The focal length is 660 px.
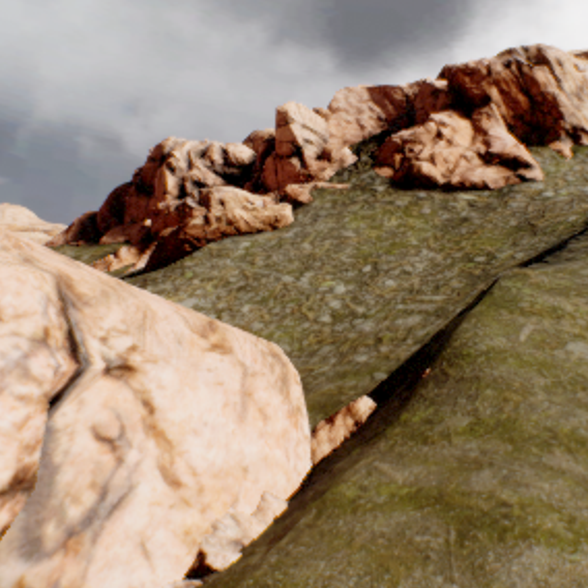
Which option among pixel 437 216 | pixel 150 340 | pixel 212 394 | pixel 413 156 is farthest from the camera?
pixel 413 156

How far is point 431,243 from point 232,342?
28777 mm

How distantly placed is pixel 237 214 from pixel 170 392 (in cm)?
3594

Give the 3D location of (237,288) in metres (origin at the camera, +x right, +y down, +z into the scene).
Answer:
(-3.25, -0.48, 41.10)

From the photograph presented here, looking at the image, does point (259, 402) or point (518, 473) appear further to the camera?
point (259, 402)

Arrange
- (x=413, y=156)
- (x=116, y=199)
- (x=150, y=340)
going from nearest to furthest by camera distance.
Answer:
(x=150, y=340) < (x=413, y=156) < (x=116, y=199)

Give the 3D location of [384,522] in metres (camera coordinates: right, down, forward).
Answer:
(1.74, 4.18, 12.60)

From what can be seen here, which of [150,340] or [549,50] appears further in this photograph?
[549,50]

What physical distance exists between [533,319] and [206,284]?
2524 centimetres

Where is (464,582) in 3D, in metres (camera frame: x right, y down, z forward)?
(2.78, 4.57, 10.80)

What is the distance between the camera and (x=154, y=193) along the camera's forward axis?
2831 inches

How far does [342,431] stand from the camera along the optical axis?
19390 millimetres

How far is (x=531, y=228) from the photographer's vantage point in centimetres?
4135

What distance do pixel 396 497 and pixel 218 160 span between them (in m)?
63.2

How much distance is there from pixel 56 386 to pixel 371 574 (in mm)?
6054

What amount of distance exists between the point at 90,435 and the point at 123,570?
240 cm

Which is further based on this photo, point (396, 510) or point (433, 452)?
point (433, 452)

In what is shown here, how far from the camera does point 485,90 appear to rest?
5934cm

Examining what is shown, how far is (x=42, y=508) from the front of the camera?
1174cm

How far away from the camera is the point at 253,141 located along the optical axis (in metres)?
77.9

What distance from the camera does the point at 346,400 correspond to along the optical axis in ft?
83.6

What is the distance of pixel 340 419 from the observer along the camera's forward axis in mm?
19810

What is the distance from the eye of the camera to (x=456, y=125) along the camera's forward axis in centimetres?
5848
